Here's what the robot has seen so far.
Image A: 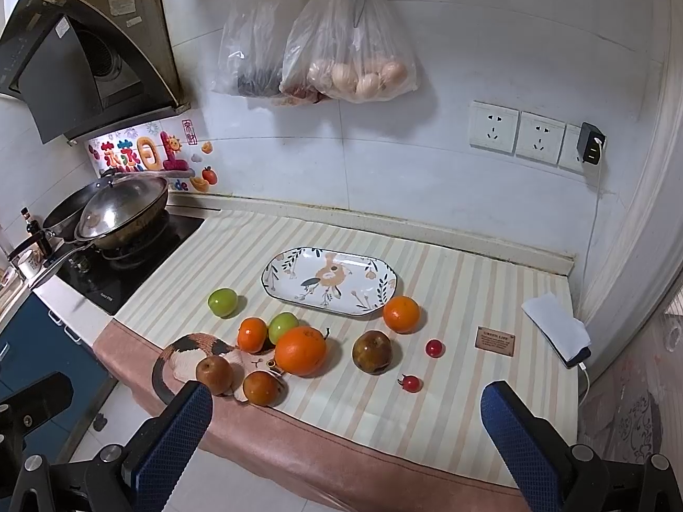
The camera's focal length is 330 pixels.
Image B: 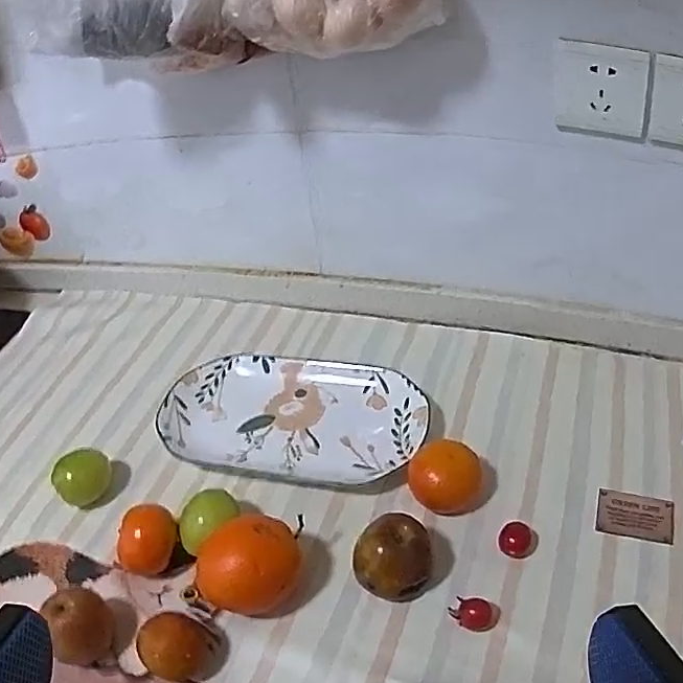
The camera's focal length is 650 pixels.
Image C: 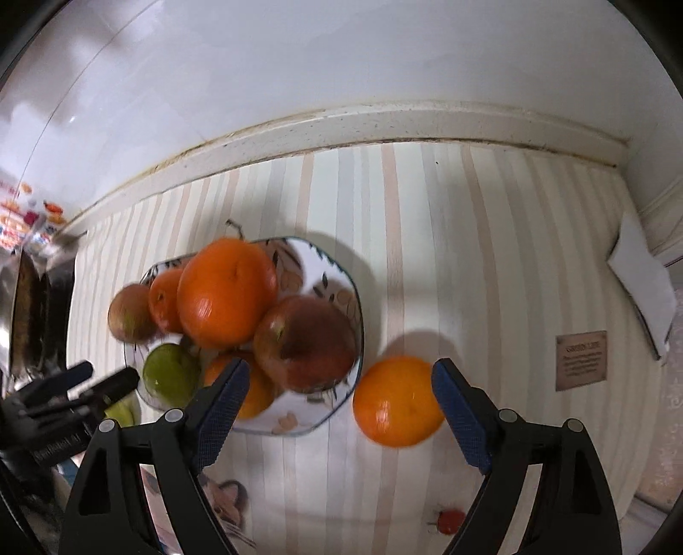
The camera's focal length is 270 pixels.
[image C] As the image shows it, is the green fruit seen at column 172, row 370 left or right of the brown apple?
Left.
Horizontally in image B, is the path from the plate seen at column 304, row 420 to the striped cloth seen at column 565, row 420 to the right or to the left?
Right.
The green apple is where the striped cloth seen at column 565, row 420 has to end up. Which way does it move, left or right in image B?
Left.
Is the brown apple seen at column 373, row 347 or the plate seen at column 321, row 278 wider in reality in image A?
The plate.
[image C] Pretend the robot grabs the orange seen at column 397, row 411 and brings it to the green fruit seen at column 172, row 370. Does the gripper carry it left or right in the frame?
Left.
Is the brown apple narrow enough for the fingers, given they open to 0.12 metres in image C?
Yes.
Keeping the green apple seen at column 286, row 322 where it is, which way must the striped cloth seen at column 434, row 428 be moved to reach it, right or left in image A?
Left.
